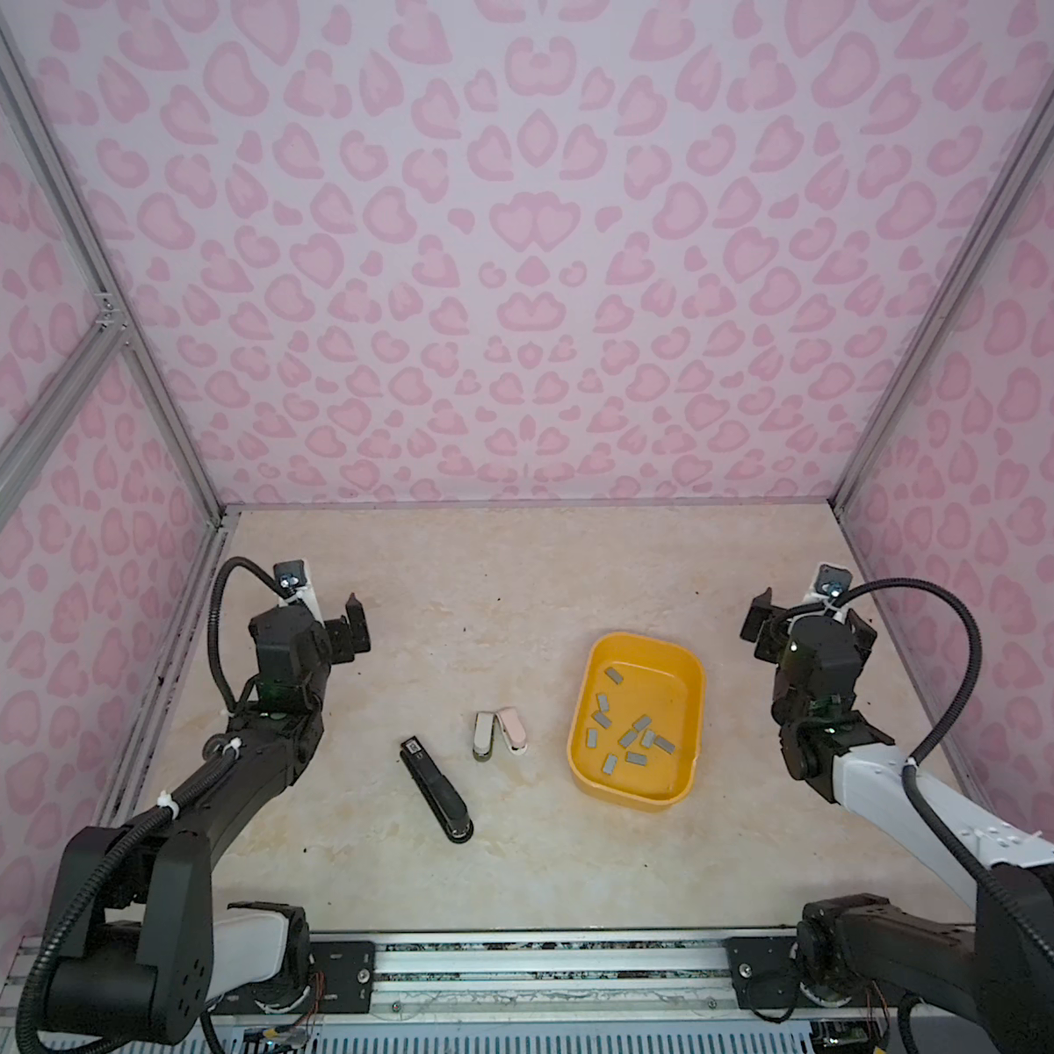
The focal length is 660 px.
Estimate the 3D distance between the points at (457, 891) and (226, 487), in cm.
83.4
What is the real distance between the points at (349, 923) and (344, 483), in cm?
73.7
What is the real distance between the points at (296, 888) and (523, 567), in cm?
58.8
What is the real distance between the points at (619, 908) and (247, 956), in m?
0.443
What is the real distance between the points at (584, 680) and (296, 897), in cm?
46.0
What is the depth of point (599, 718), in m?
0.957
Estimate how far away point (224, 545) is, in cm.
120.4
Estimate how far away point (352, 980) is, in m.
0.743
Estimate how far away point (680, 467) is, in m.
1.218
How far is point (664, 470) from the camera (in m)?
1.223
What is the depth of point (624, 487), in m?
1.248
